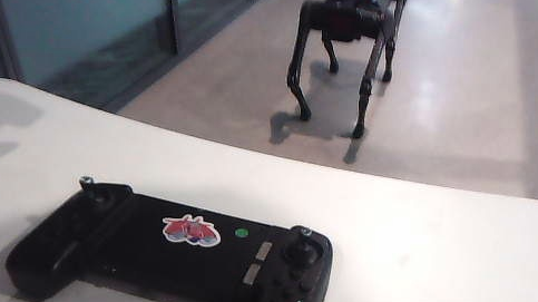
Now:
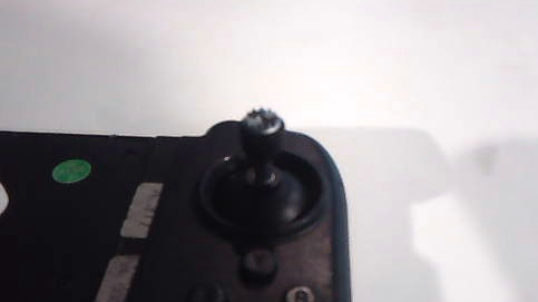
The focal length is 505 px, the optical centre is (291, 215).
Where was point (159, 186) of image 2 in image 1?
[270, 244]
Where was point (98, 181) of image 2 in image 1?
[250, 238]
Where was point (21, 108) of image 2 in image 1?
[216, 208]
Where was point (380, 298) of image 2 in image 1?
[343, 301]
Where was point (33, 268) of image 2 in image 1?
[228, 259]
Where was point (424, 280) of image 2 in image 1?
[363, 299]
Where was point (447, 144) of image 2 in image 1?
[391, 252]
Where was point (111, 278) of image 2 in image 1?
[251, 266]
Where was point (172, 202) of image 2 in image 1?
[274, 246]
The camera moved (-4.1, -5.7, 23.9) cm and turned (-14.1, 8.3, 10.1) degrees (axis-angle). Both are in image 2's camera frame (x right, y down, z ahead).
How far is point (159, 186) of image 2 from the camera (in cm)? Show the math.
Match in image 1: (270, 244)
Lens distortion: small
With the camera's turn undone = (270, 244) rotated by (14.1, -8.3, -10.1) degrees = (189, 128)
Shift in y = 128 - 186 = -58 px
Pixels from centre = 128 - 215 = -87 px
Depth = (focal length · move down - pixels from centre · move ahead) / shift = (505 · (-5.7) - (-87) · 23.9) / (-58) = (-2878.5 - (-2079.3)) / (-58) = -799.2 / (-58) = 13.8 cm
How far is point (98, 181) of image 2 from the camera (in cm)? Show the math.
Match in image 1: (250, 238)
Lens distortion: small
With the camera's turn undone = (250, 238) rotated by (14.1, -8.3, -10.1) degrees = (167, 126)
Shift in x = 167 - 98 = 69 px
Pixels from centre = 167 - 291 = -124 px
Depth = (focal length · move right - pixels from centre · move ahead) / shift = (505 · (-4.1) - (-124) · 23.9) / 69 = (-2070.5 - (-2963.6)) / 69 = 893.1 / 69 = 12.9 cm
